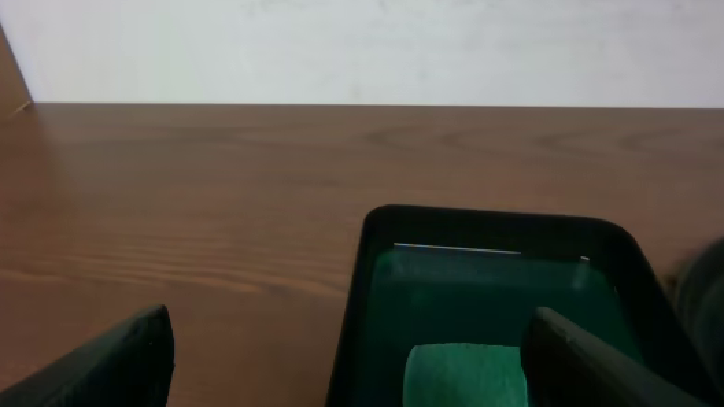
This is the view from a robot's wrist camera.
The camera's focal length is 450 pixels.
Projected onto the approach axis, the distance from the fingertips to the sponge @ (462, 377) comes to 8 centimeters.
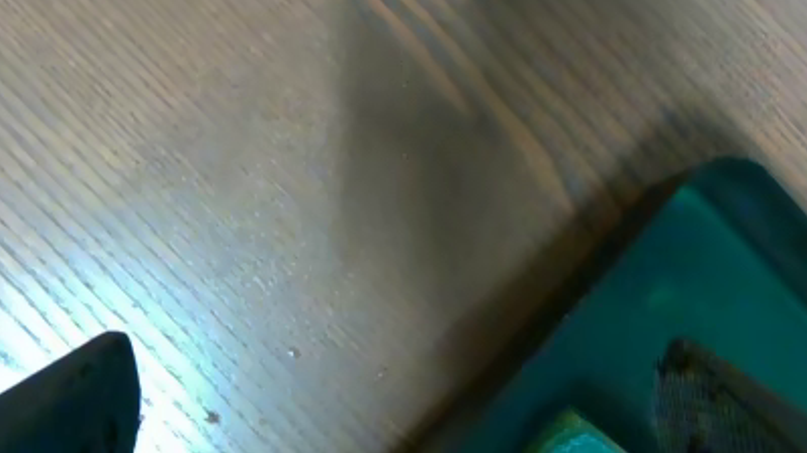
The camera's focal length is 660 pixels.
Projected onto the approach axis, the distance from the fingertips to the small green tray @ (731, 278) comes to 16 centimeters.
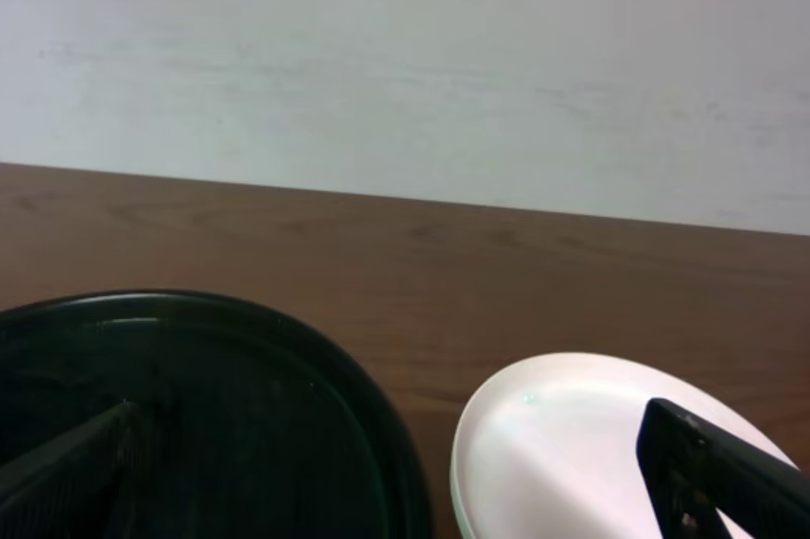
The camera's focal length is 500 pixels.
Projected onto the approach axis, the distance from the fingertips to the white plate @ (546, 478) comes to 13 centimeters.
